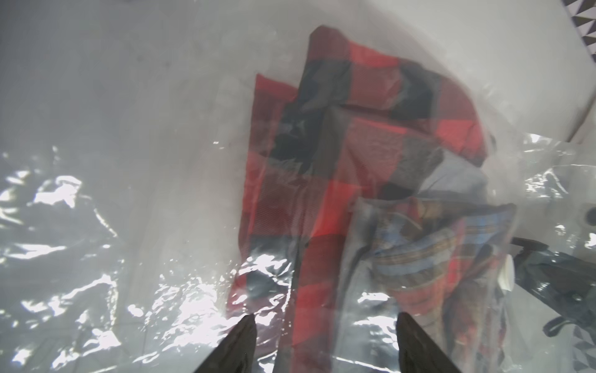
- checking depth order, the spot at (88, 65) or the spot at (109, 320) nearer the camera?
- the spot at (88, 65)
- which of the spot at (84, 43) and the spot at (489, 34) does the camera see from farther away
- the spot at (489, 34)
- Is the spot at (232, 98) less than 30 centimeters out from the lens? Return a boolean.
- true
- Measure the spot at (489, 34) to the spot at (460, 17), straight line.
- 6.4 centimeters
- Work out how far the spot at (117, 170) is from the camera's viewpoint.
- 14.2 centimeters
- What's the distance from my viewpoint to the spot at (460, 17)?
- 25.2 centimeters
